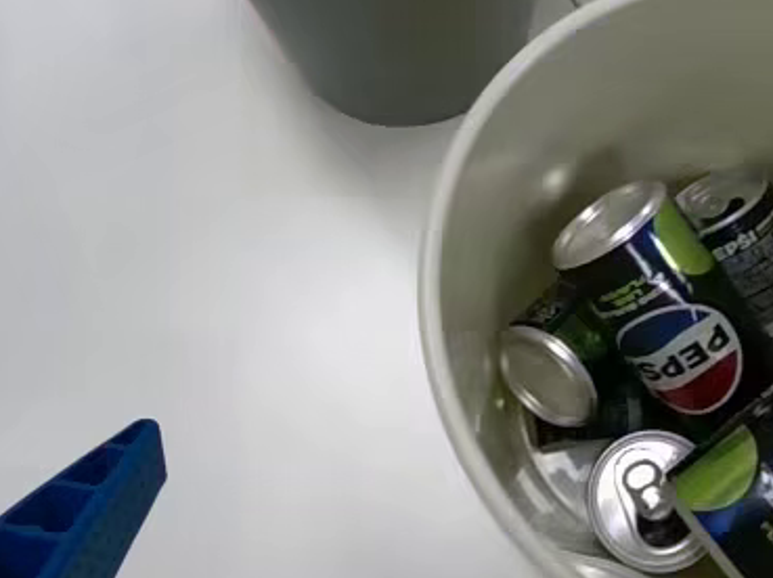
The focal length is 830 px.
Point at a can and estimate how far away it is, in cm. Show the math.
Location: (631, 505)
Opposite edges: (634, 437), (650, 572)
Apparent size = √((650 - 634)² + (572 - 437)²) = 136 px
Physical size ≈ 5.0 cm
Distance = focal length × physical size / apparent size = 830 × 5.0 / 136 = 30.5 cm
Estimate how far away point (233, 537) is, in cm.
42.0
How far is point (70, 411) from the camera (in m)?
0.448
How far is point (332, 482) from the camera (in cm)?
42.8
